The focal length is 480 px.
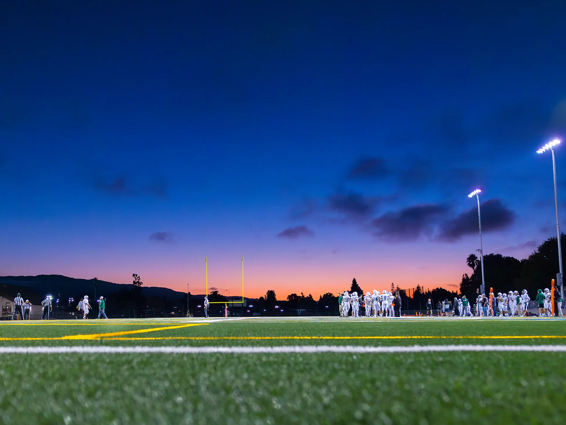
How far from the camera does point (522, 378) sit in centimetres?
216

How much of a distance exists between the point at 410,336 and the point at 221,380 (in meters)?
3.56

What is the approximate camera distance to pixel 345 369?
2.46 meters

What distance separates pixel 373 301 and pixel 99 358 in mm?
29504

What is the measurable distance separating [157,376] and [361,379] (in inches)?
37.5

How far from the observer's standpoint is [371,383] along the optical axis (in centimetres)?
204

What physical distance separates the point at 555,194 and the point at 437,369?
34229 millimetres

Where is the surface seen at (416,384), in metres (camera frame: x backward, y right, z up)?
(-2.00, 0.54, -0.70)

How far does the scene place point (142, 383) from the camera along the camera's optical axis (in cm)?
205

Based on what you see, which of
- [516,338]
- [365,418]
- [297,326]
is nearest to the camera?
[365,418]

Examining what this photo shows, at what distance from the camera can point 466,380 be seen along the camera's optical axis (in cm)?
211

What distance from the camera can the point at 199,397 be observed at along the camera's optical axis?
1.74 m

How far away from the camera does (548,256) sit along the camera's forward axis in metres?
74.7

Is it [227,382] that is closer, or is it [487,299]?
[227,382]

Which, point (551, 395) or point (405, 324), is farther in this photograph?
point (405, 324)

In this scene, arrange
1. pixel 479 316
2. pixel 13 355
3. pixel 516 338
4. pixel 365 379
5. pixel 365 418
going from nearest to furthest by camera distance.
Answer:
1. pixel 365 418
2. pixel 365 379
3. pixel 13 355
4. pixel 516 338
5. pixel 479 316

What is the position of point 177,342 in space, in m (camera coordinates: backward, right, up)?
(-4.43, -0.99, -1.21)

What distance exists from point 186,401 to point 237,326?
701 centimetres

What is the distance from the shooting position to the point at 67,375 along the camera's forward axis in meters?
2.30

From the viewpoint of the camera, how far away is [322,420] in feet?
4.58

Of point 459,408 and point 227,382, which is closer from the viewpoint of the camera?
point 459,408

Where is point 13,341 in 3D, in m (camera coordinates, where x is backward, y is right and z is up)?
(-4.93, -2.84, -1.35)

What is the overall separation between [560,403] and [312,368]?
115cm
